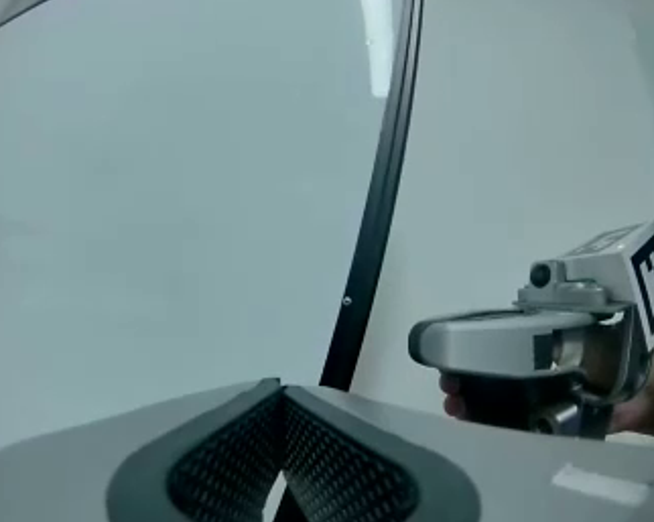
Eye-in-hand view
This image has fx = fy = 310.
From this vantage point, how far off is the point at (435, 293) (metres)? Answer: It's 0.63 m away.
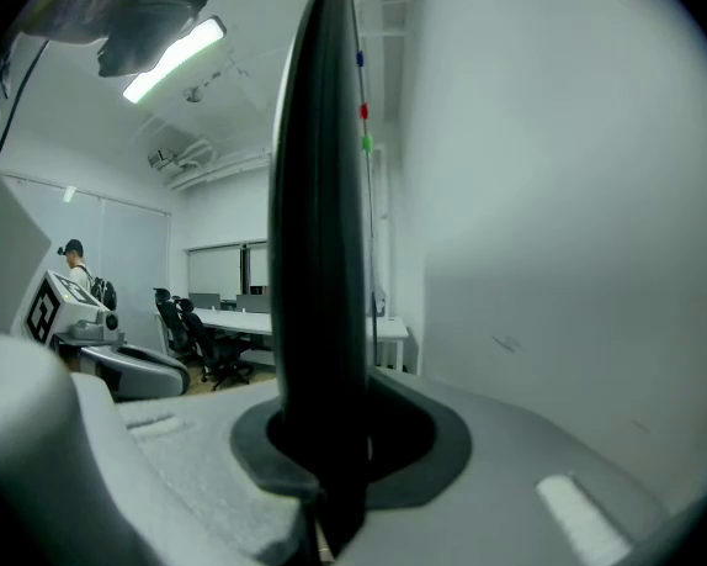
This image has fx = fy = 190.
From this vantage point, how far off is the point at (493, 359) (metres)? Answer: It's 0.46 m away.
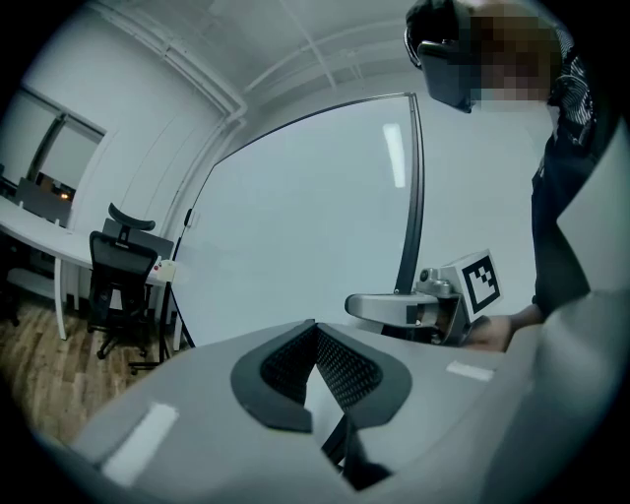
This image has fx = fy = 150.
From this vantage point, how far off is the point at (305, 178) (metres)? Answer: It's 0.31 m away.
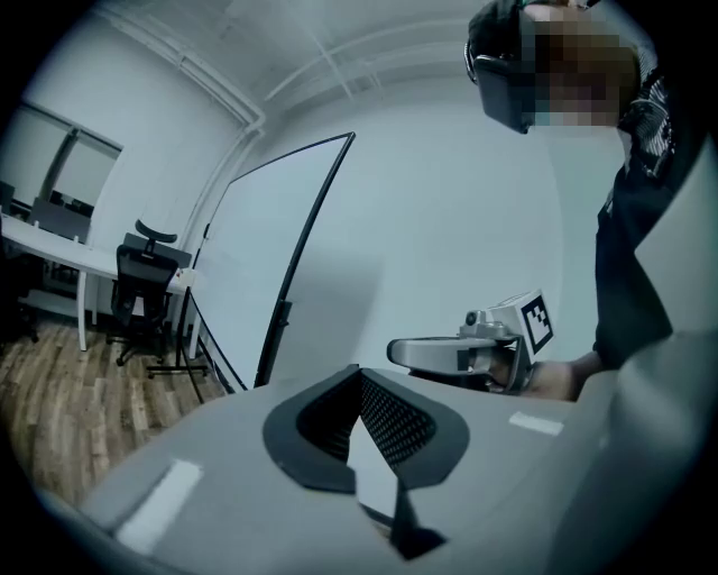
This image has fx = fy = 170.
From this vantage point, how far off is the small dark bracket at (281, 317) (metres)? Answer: It's 0.40 m away.
